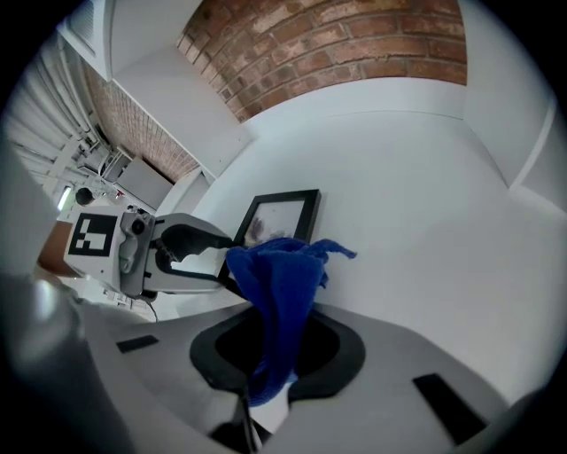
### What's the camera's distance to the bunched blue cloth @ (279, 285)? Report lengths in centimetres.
About 8 cm.

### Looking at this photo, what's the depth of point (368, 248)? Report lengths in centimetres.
About 11 cm.

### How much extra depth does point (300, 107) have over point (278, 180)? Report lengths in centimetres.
About 6 cm.

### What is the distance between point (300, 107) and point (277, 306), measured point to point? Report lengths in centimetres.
About 46 cm.

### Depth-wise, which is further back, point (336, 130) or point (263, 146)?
Point (263, 146).

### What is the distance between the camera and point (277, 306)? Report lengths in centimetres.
About 8 cm.

